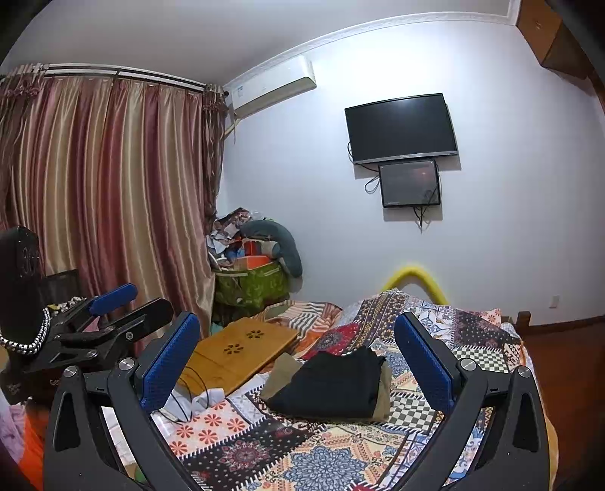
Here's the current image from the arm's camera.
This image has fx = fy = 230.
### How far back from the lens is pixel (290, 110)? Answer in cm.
175.8 cm

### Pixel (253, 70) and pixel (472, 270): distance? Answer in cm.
259.5 cm

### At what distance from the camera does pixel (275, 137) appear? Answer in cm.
189.1 cm

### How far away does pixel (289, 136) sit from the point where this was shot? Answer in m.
1.817 m

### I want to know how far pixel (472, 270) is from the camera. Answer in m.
1.267 m

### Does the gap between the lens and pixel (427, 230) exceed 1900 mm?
No

